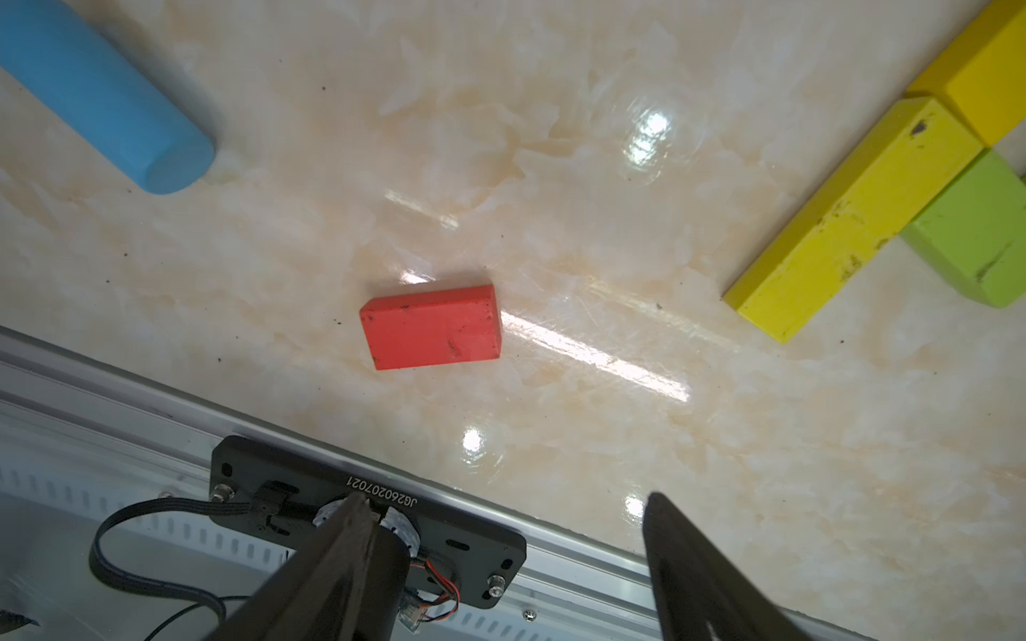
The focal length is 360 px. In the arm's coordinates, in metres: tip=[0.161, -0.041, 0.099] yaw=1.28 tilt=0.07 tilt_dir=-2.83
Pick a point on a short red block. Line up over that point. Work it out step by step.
Short red block: at (433, 328)
Spot straight below the gripper: (515, 342)
Gap right in the picture ≈ -0.036 m
Gap up in the picture ≈ 0.013 m
Picture right, in the arm's axes = (cos(yaw), sin(yaw)) = (cos(1.28), sin(1.28)) = (0.287, 0.958)
Picture up, in the arm's axes = (-sin(yaw), cos(yaw)) = (-0.958, 0.287)
Move = gap right * picture right + gap up * picture up = -0.036 * (0.287, 0.958) + 0.013 * (-0.958, 0.287) = (-0.023, -0.031) m
Target = tip + move = (0.161, -0.041) + (-0.023, -0.031) = (0.138, -0.072) m
Distance to move = sqrt((-0.023)^2 + (-0.031)^2) = 0.039 m
Already lined up (within 0.02 m)? 0.039 >= 0.02, so no
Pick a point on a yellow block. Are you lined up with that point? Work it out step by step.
Yellow block: at (917, 148)
Spot straight below the gripper: (515, 342)
Gap right in the picture ≈ 0.137 m
Gap up in the picture ≈ 0.083 m
Picture right, in the arm's axes = (cos(yaw), sin(yaw)) = (cos(1.28), sin(1.28)) = (0.287, 0.958)
Picture up, in the arm's axes = (-sin(yaw), cos(yaw)) = (-0.958, 0.287)
Move = gap right * picture right + gap up * picture up = 0.137 * (0.287, 0.958) + 0.083 * (-0.958, 0.287) = (-0.040, 0.155) m
Target = tip + move = (0.161, -0.041) + (-0.040, 0.155) = (0.121, 0.114) m
Distance to move = sqrt((-0.040)^2 + 0.155^2) = 0.160 m
Lined up (within 0.02 m)? 0.160 >= 0.02, so no
